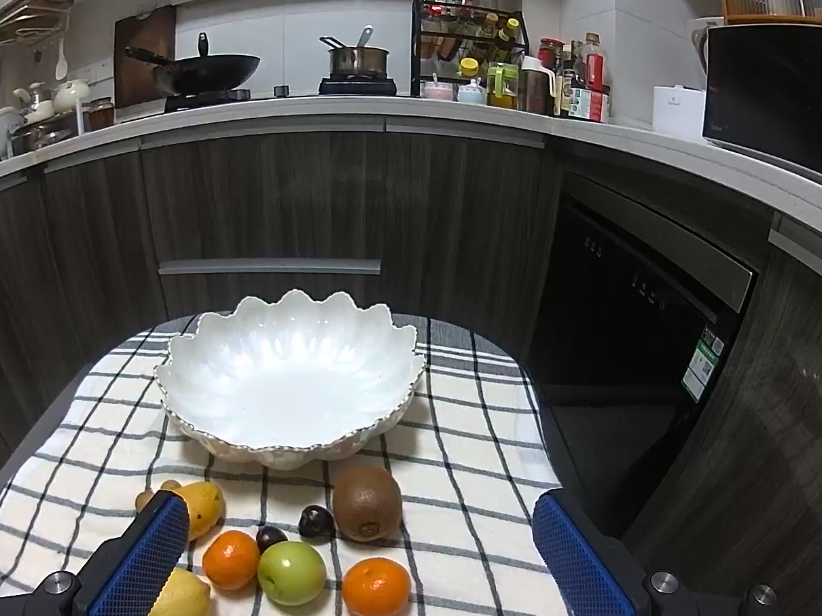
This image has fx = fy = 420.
Answer farther or closer: relative to the camera, which way must the white scalloped bowl @ x=299, y=379 move to reach the lemon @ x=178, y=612?
Answer:
Closer
The lemon is the goal: which vertical direction on screen gets the kiwi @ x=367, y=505 there?
Answer:
Down
quick one: does the kiwi move right or left to get to the lemon?
Answer:
Left
With respect to the kiwi, where is the white scalloped bowl @ x=299, y=379 in depth from the camera: farther or closer?
Answer:
Farther
To reach where the green apple sits, must the white scalloped bowl @ x=299, y=379 move closer to the camera or farther from the camera?
Answer:
Closer
